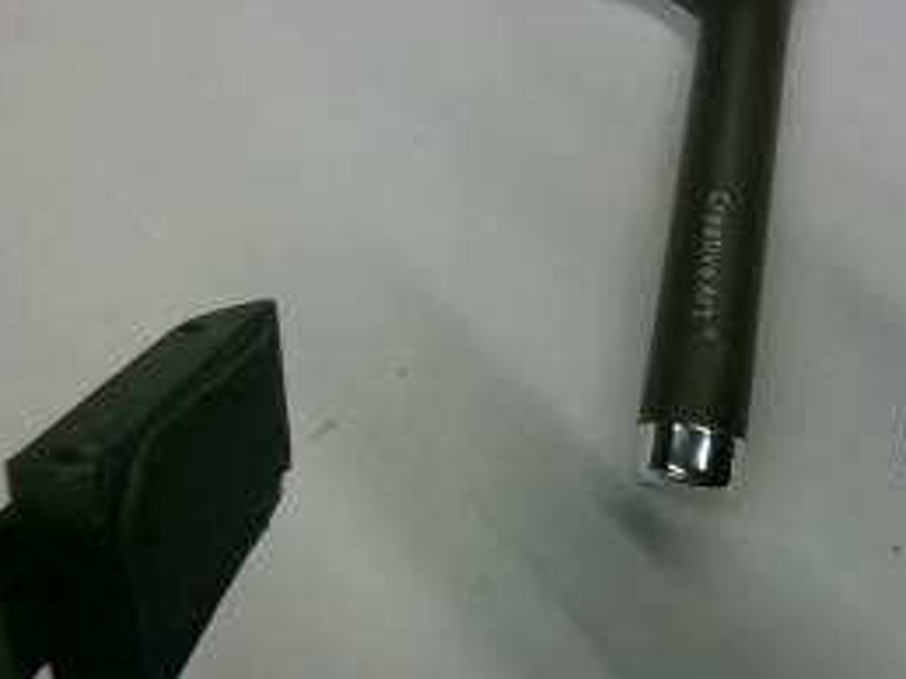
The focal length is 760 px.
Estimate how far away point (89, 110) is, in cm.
17.6
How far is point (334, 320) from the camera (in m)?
0.158
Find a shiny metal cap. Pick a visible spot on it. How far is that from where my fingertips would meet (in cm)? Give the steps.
Where the fingertips would meet: at (597, 337), depth ≈ 11.2 cm
Shiny metal cap: at (683, 449), depth ≈ 12.5 cm
Forward = object depth - fingertip depth = 12.5 - 11.2 = 1.3 cm
Right of the fingertips ≈ 1.5 cm
Down from the fingertips ≈ 1.9 cm
Straight-line distance = √(forward² + right² + down²) = √(1.3² + 1.5² + 1.9²) = 2.7 cm
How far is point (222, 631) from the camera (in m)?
0.141
